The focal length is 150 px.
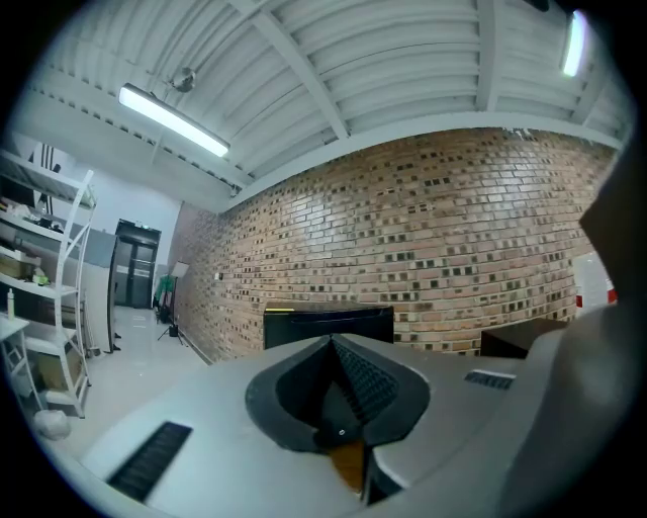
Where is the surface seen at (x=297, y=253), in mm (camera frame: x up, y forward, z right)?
(5, 1279, -244)

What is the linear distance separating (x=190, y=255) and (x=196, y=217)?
107.3 centimetres

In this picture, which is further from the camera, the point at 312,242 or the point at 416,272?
the point at 312,242

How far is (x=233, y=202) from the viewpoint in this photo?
6.928 ft

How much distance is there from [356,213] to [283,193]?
2.923ft

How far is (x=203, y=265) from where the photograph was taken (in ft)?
7.38

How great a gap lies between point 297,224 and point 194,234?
3.25m

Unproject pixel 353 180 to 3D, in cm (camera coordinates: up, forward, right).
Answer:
(60.1, 117.0, 21.8)

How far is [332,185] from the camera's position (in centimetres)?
126.1

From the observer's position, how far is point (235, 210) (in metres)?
2.03

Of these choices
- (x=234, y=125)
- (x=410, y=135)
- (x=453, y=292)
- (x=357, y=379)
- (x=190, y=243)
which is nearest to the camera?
(x=357, y=379)

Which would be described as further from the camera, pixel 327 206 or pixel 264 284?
pixel 264 284

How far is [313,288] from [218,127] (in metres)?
2.04

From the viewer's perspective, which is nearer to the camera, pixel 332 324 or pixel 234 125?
pixel 332 324

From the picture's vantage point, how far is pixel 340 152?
1.30 meters

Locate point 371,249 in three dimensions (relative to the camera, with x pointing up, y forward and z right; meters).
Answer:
(0.031, 0.994, 0.299)

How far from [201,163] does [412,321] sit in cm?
270.6

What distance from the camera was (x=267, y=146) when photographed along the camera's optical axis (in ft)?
5.22

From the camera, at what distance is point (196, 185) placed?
1738 mm

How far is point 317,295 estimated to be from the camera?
3.643 ft

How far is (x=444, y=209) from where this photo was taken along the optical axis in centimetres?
81.1

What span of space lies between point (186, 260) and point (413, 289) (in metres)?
4.42

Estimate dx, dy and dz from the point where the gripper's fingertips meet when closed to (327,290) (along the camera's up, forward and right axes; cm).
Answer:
(-21.3, 97.5, -0.5)

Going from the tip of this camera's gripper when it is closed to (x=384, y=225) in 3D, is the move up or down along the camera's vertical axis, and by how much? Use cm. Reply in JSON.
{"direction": "up", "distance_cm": 24.8}

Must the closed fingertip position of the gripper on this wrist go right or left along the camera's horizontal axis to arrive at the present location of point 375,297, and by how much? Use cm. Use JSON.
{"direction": "right", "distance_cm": 30.0}

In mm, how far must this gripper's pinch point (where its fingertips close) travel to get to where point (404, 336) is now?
922

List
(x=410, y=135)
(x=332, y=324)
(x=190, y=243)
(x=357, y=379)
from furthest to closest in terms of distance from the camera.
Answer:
(x=190, y=243) > (x=410, y=135) > (x=332, y=324) > (x=357, y=379)
